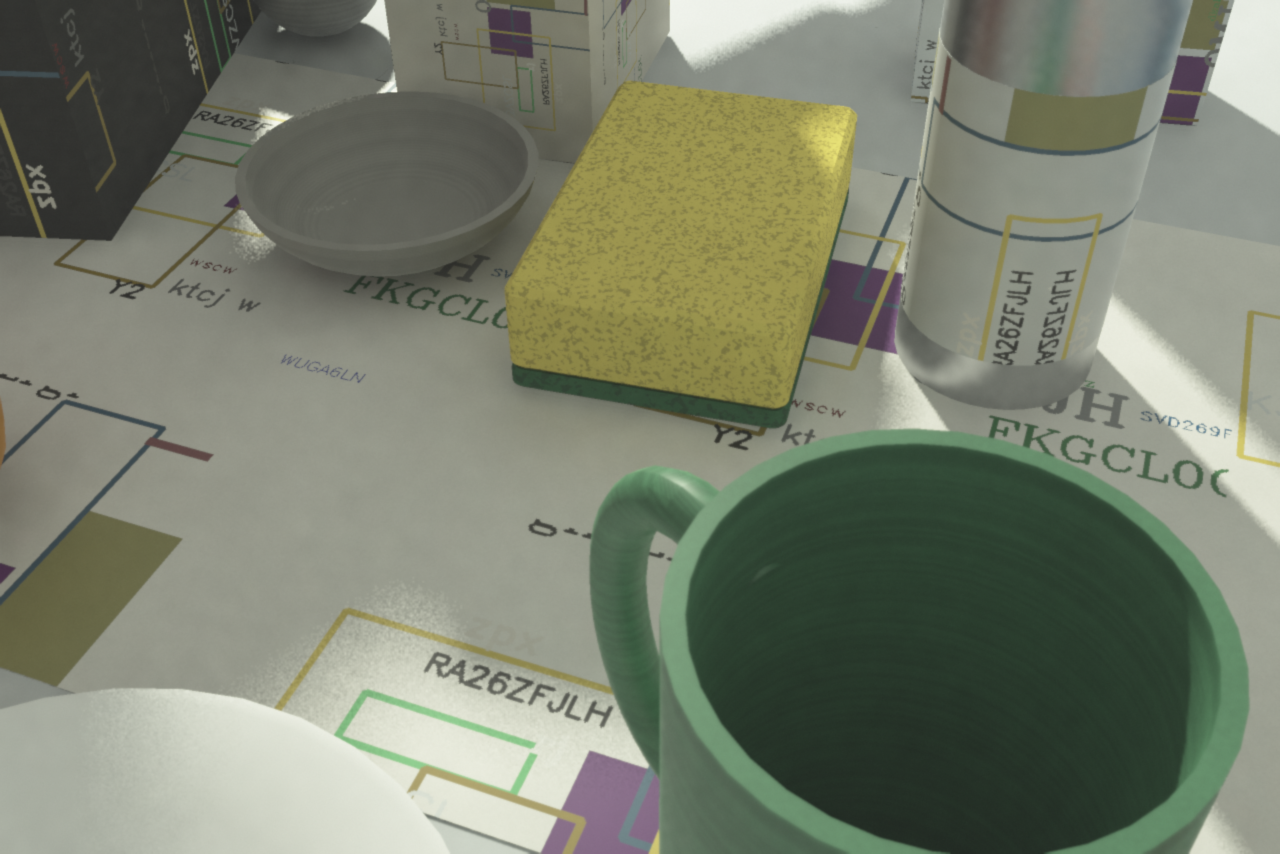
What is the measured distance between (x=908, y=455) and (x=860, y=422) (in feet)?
0.553

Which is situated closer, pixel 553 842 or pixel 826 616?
pixel 826 616

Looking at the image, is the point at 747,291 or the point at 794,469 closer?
the point at 794,469

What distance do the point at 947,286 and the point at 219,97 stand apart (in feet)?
0.912

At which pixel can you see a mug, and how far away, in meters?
[917, 654], 0.212 meters

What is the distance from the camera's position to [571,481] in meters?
0.336

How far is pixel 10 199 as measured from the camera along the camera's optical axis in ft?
1.335

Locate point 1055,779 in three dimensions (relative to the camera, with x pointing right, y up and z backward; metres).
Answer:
(0.063, -0.054, -0.208)

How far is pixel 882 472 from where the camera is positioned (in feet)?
0.610

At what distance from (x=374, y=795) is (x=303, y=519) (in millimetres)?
95

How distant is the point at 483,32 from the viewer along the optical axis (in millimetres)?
422

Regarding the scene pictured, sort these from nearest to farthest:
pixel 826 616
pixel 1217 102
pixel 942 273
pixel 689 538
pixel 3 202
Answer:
pixel 689 538 → pixel 826 616 → pixel 942 273 → pixel 3 202 → pixel 1217 102

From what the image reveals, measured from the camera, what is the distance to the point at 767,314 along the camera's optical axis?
0.332 meters

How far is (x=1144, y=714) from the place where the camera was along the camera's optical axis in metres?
0.180

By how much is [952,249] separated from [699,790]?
20.8 cm

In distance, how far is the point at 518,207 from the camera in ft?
1.284

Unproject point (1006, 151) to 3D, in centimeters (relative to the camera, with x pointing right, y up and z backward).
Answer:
(8.3, 6.2, -30.7)

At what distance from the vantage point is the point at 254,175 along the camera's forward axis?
0.405 meters
